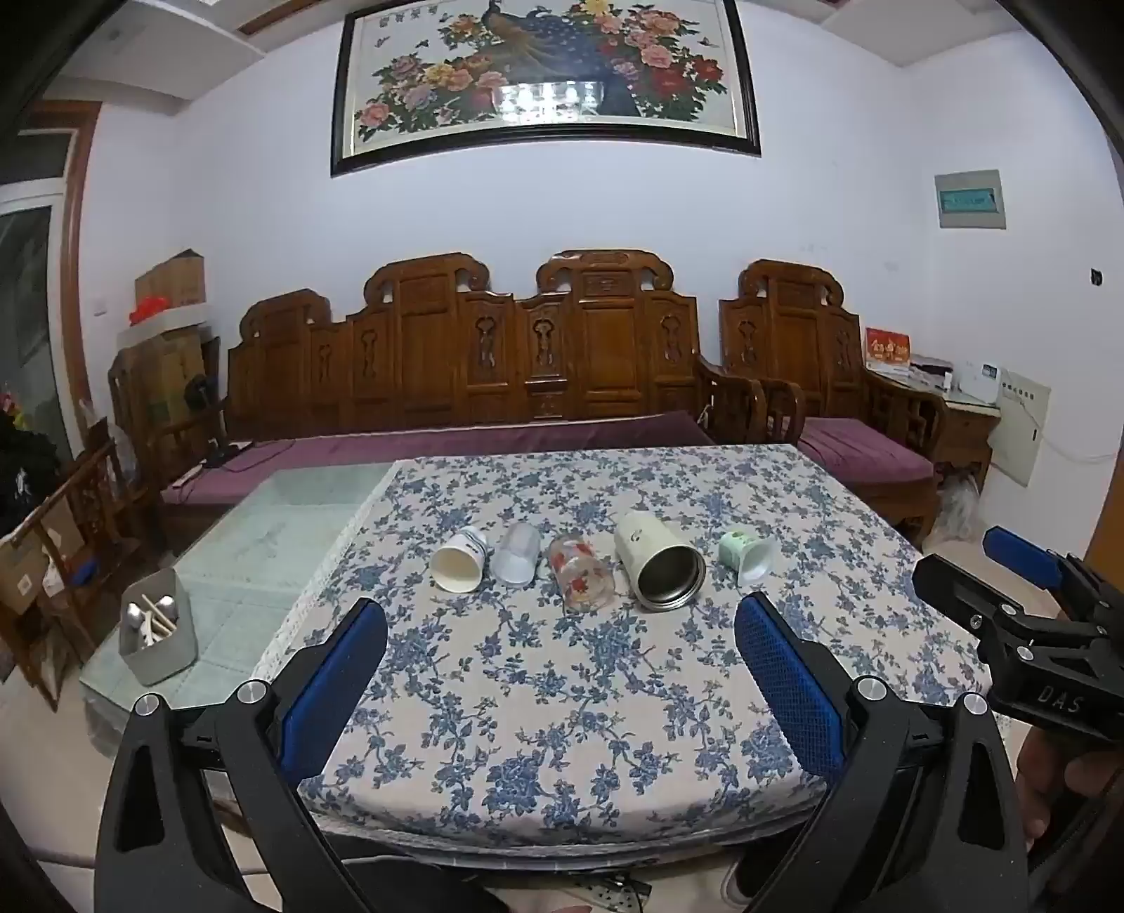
If the column index for the white paper cup at 461,559 were accidentally copied from the cream steel-lined tumbler, would it be too large or too small, with columns numbered left to right? Answer in JSON.
Answer: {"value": "too large"}
If the robot pushed the cream steel-lined tumbler sideways toward the white paper cup at 461,559, would it push to the left or right, as seen by the camera? Answer in JSON.
Answer: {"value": "left"}
A person stands in front of the camera, facing it. Which of their hands, left or right, is nearer to the small green cup at 747,555? Answer in JSON.
Answer: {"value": "left"}
